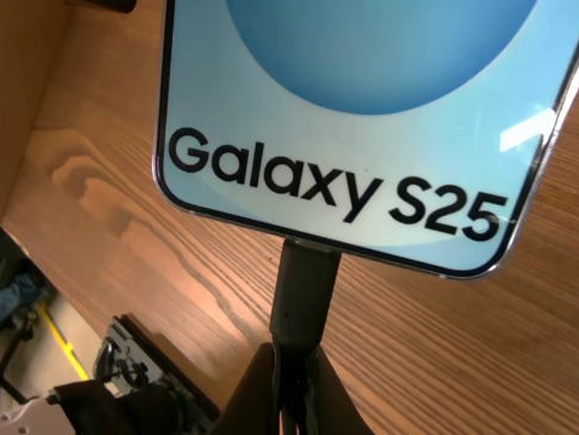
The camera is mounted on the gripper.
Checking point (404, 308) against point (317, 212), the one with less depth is point (317, 212).
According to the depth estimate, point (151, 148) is 552 millimetres from the camera.
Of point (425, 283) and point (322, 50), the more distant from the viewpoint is point (425, 283).
